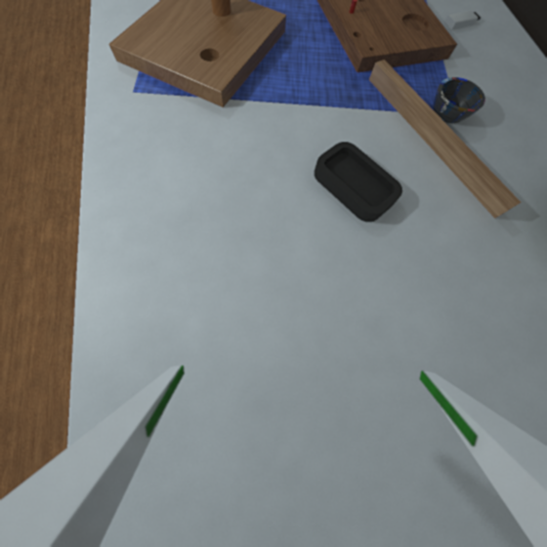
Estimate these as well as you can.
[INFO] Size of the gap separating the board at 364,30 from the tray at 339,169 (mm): 134
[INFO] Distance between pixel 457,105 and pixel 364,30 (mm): 152
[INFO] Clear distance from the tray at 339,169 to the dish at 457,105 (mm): 120
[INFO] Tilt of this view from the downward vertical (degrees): 20
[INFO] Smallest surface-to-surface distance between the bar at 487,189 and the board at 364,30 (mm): 12
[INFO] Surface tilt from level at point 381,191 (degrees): 1
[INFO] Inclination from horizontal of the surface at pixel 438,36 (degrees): 0
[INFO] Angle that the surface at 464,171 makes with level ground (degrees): 90
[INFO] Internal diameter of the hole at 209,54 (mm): 22
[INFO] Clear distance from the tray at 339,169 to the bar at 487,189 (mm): 78
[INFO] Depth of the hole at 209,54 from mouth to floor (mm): 10
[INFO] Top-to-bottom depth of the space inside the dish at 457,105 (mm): 20
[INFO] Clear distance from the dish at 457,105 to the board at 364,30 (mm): 60
